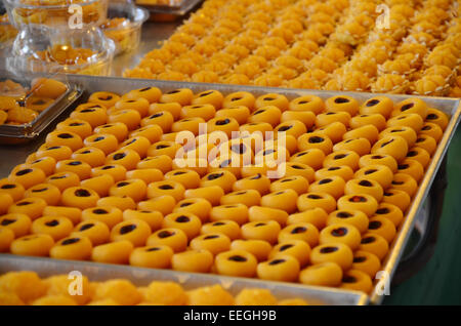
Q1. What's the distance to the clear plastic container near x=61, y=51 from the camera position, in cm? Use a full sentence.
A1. The clear plastic container near x=61, y=51 lies at roughly 123.8 centimeters from the camera.

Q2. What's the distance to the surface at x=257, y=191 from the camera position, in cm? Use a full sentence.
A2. The surface at x=257, y=191 lies at roughly 91.4 centimeters from the camera.

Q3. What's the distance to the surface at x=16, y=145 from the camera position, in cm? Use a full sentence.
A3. The surface at x=16, y=145 lies at roughly 104.5 centimeters from the camera.

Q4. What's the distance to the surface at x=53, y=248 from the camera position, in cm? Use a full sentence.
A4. The surface at x=53, y=248 lies at roughly 84.7 centimeters from the camera.

